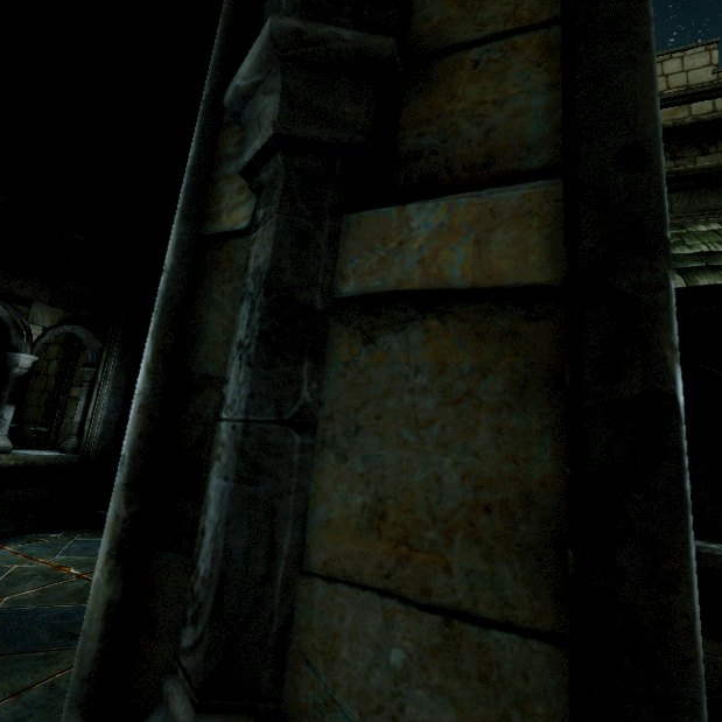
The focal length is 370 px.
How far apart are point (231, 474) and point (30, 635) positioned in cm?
348

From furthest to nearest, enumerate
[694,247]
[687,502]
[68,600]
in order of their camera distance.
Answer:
[694,247] > [68,600] > [687,502]

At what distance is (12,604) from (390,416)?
423 cm

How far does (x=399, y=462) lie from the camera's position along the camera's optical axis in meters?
0.51

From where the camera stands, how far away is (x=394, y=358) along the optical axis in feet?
1.78

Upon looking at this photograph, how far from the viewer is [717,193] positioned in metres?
4.93

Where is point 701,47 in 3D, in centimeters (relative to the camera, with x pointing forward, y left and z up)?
(826, -758, 697)

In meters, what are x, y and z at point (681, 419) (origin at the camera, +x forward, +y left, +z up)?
(0.38, -0.33, -0.06)

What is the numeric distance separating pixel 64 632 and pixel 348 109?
3.81 metres

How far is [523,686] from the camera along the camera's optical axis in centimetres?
40

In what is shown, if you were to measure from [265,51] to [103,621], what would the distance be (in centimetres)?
95

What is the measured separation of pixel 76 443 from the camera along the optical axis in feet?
17.8

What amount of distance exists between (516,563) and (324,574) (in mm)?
248

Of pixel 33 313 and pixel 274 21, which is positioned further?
pixel 33 313

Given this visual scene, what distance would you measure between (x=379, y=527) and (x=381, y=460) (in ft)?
0.29

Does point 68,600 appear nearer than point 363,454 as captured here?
No

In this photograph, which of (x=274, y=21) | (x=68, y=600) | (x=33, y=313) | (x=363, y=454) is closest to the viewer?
(x=363, y=454)

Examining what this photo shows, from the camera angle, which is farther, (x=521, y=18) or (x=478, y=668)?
(x=521, y=18)

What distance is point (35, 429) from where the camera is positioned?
21.4 feet

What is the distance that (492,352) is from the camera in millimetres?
494

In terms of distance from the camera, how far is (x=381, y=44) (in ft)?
2.00

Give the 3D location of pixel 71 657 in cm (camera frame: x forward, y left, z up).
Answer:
(244, 189, -194)

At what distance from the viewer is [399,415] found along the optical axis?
0.52 m
